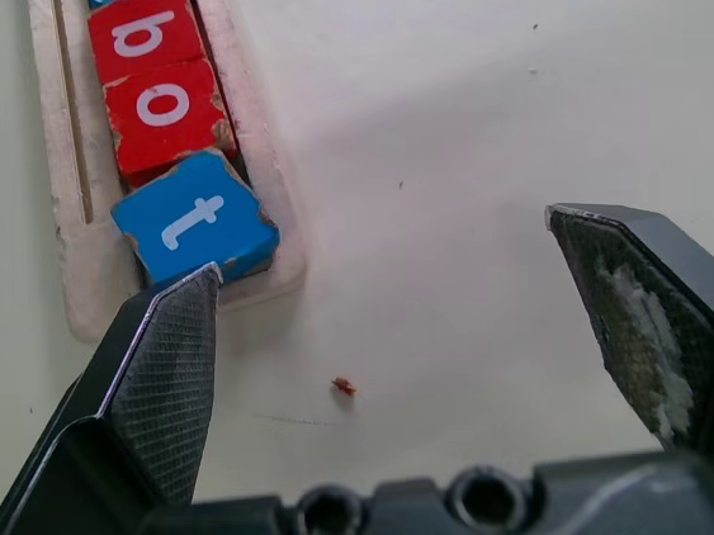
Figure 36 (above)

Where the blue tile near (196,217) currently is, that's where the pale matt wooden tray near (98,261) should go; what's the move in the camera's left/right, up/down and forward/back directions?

2.5 centimetres to the right / 1.1 centimetres up / 0.2 centimetres back

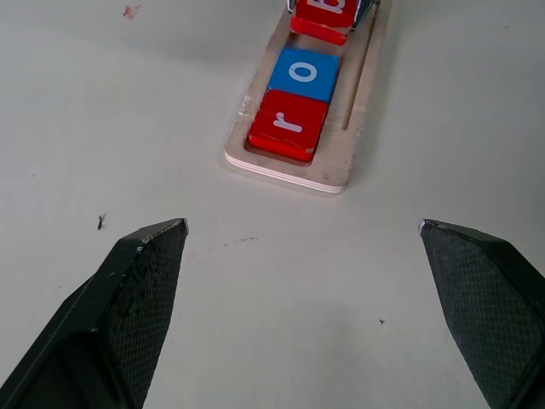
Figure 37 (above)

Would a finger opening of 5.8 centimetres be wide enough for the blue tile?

Yes

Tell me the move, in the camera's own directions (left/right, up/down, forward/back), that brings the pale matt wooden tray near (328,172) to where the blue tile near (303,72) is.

0.9 centimetres to the left / 5.2 centimetres up / 1.7 centimetres forward

